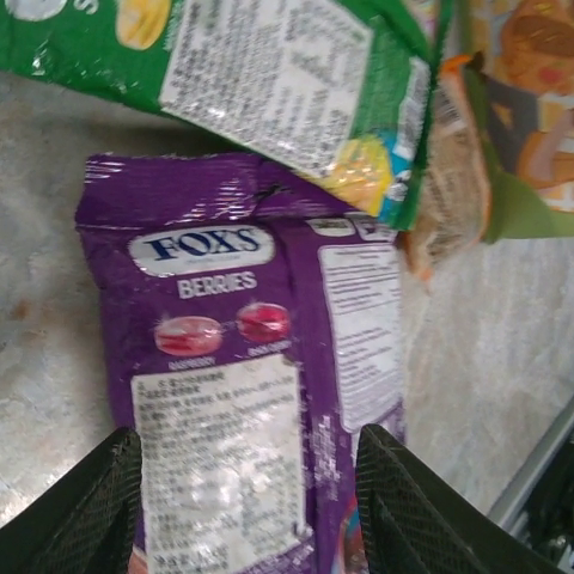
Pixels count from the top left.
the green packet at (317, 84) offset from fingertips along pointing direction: 77 mm
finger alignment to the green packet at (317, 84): Right 20 mm, then up 64 mm
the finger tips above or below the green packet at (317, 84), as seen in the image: Below
